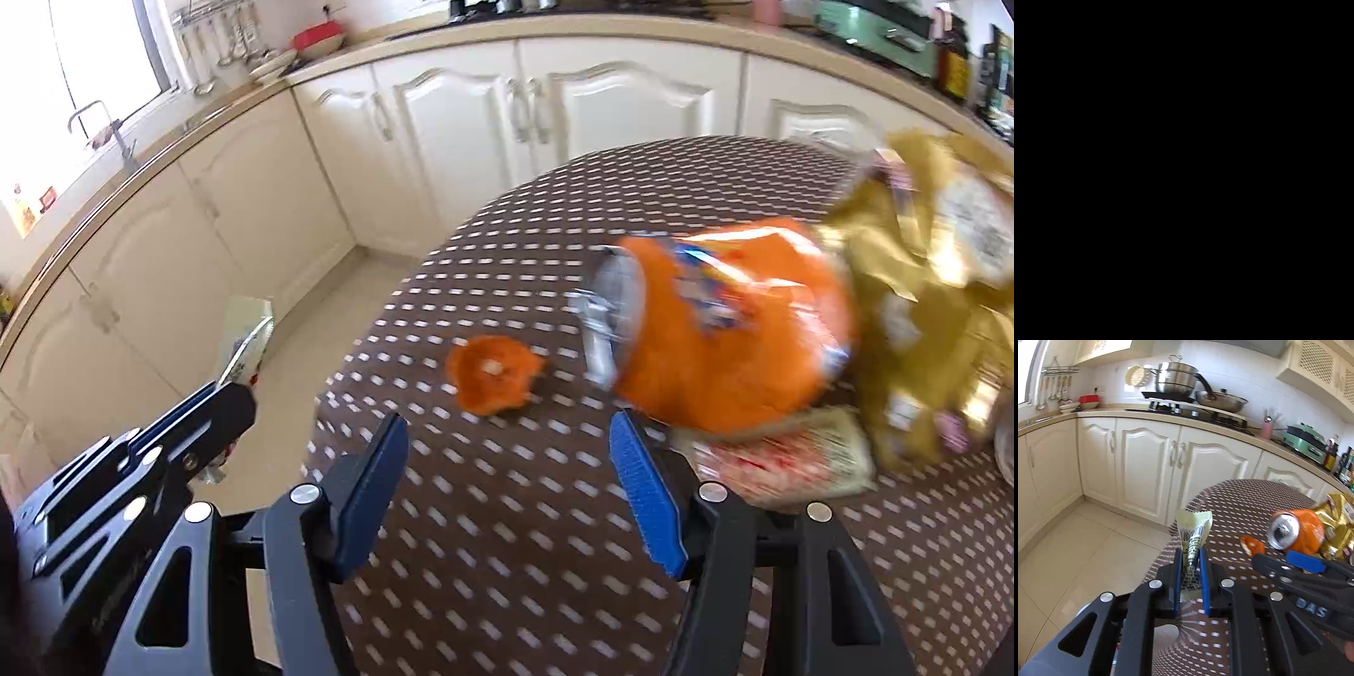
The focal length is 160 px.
[request] What depth would a depth sensor at the camera report for the point at [1106, 573]? Answer in centimeters. Leave out the unit.
[reply] 79.4
[request] how far is it the point at [1249, 411] to the pale yellow snack wrapper @ [1194, 531]
Answer in centimeters. Leave out the unit.
[reply] 124.1
[request] Are the camera and the pale yellow snack wrapper @ [1194, 531] separated by more than 7 cm?
[reply] Yep.
[request] Find the distance between the point at [1145, 533] and the camera. Answer in centimeters. Leave out the unit.
[reply] 110.6
[request] How much farther away does the point at [1249, 411] sit than the point at [1119, 617]? Answer in centimeters. Leave out the unit.
[reply] 92.6
[request] What's the distance from my viewpoint to the point at [1084, 562]? Answer in centimeters. Leave out the unit.
[reply] 80.3
[request] Determine the distance from the point at [1119, 617] to the point at [1225, 430]. Answer in centimeters. Leave out the unit.
[reply] 74.7
